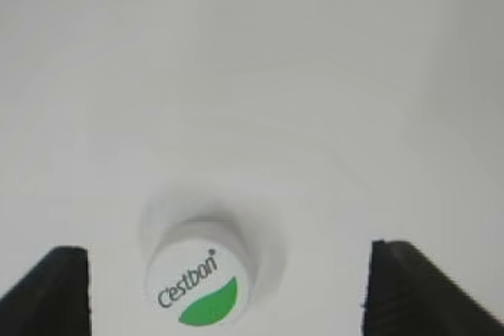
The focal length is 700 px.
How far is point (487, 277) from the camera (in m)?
0.20
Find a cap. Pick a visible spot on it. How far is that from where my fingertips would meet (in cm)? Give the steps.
Where the fingertips would meet: pixel (229, 296), depth ≈ 12.1 cm
Cap: pixel (226, 305), depth ≈ 20.0 cm
Forward = object depth - fingertip depth = 20.0 - 12.1 = 7.9 cm
Right of the fingertips ≈ -0.2 cm
Down from the fingertips ≈ 1.9 cm
Total distance = √(forward² + right² + down²) = √(7.9² + (-0.2)² + 1.9²) = 8.1 cm
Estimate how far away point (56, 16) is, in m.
0.19
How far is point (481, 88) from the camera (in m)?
0.18
